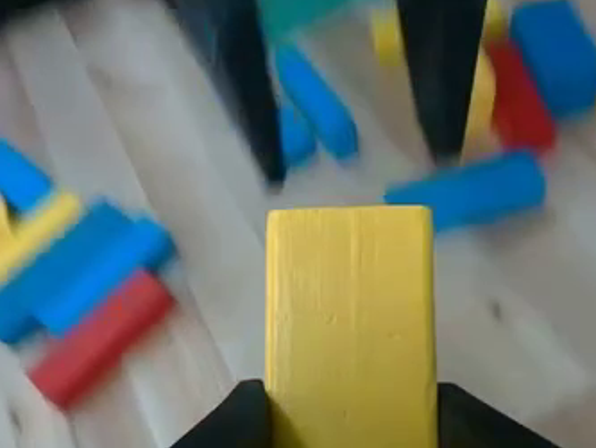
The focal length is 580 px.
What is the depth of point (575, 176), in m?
0.293
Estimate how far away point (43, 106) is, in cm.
39.2
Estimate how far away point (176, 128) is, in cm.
36.0
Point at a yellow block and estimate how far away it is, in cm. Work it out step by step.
Location: (351, 362)
Edges: (265, 384), (435, 383)
Size in pixels = √((435 − 265)² + (384 − 383)²) = 170 px
Actual size ≈ 2.8 cm
Distance = focal length × actual size ÷ size in pixels = 580 × 2.8 ÷ 170 = 9.6 cm
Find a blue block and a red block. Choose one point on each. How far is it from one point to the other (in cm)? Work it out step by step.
Blue block: pixel (491, 189), depth ≈ 28.1 cm
Red block: pixel (85, 355), depth ≈ 27.2 cm
Offset across the image ≈ 21.0 cm
Depth offset = 28.1 − 27.2 = 0.9 cm
Straight-line distance = √(offset across the image² + depth offset²) = √(21.0² + 0.9²) = 21.0 cm
